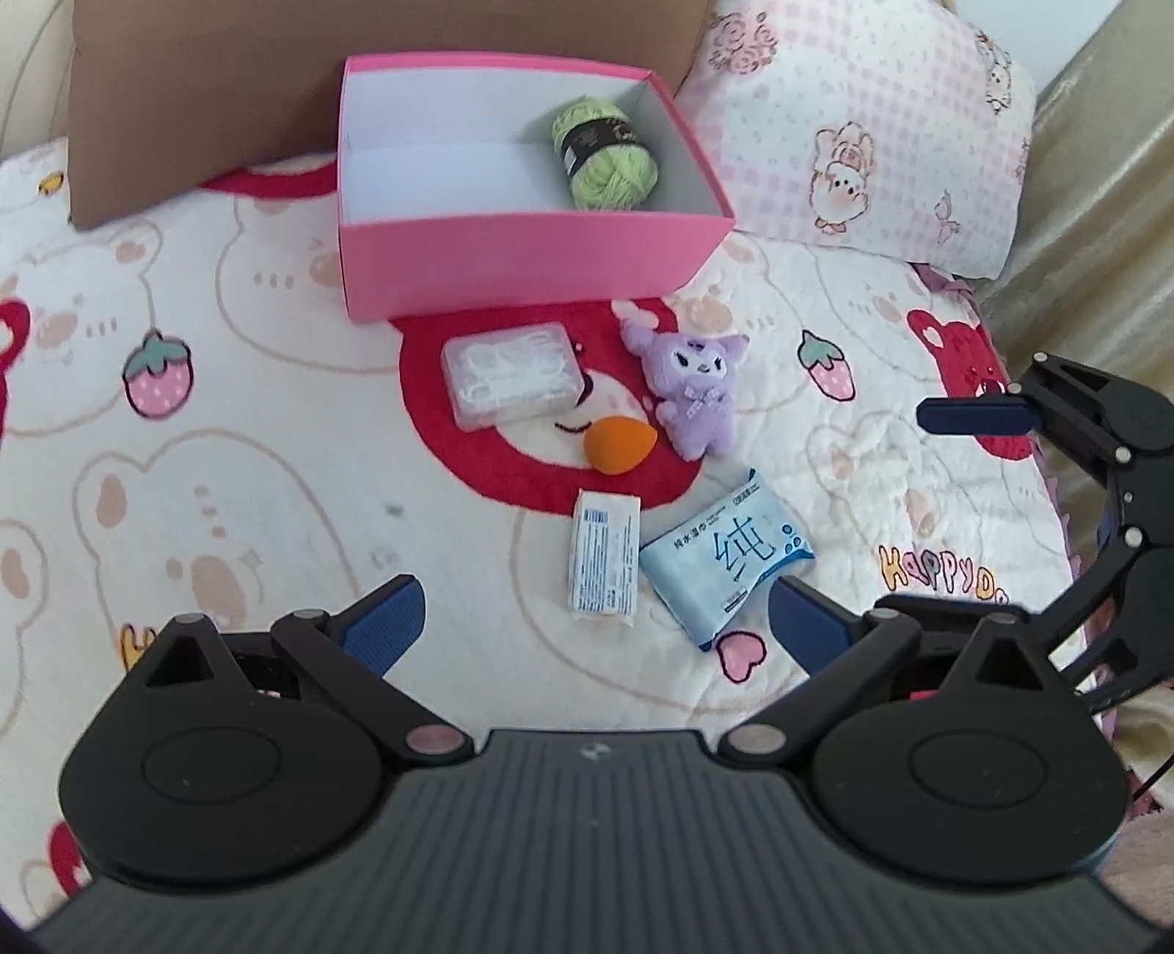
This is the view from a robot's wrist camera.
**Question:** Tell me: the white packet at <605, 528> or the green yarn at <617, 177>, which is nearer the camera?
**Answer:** The white packet.

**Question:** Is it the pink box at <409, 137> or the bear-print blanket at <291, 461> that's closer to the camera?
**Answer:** The bear-print blanket.

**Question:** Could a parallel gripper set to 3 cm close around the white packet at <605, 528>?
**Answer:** No.

